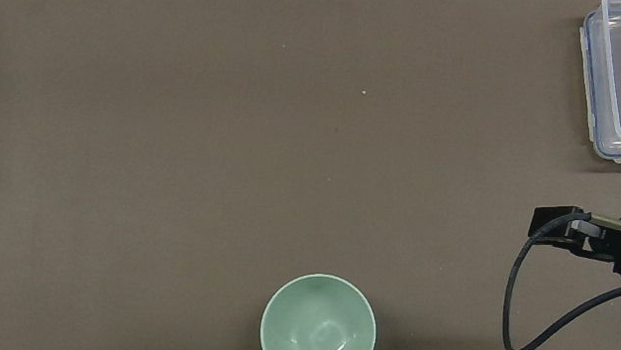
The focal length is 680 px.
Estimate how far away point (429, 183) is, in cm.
87.7
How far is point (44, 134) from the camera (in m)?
0.878
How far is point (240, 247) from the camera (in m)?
0.863
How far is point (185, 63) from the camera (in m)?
0.892
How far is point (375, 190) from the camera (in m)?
0.872
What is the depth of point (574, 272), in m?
0.858
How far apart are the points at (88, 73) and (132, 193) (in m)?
0.170
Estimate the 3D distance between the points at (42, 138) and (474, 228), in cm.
57.0
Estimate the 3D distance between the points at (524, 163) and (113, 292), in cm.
55.1
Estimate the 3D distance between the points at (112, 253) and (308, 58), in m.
0.359
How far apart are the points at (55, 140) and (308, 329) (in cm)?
41.0
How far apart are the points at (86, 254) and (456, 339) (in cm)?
48.0
